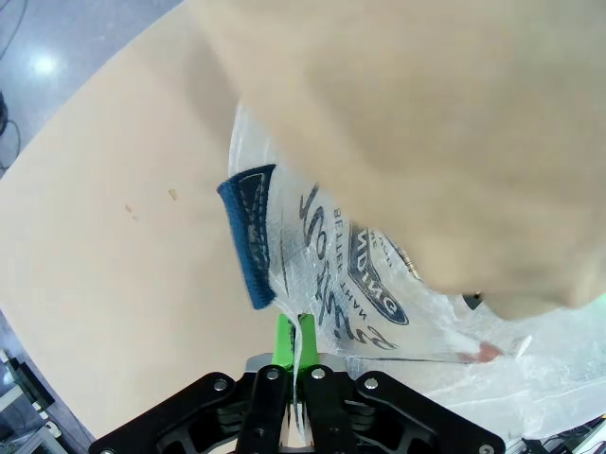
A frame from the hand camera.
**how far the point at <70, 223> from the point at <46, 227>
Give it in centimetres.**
approximately 4.4 centimetres

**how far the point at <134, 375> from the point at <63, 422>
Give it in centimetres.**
approximately 206.3 centimetres

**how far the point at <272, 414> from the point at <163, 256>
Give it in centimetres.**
approximately 32.3 centimetres

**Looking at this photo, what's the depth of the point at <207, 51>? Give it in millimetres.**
approximately 325 millimetres

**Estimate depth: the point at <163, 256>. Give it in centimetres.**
approximately 36.5 centimetres

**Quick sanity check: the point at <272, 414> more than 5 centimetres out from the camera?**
yep

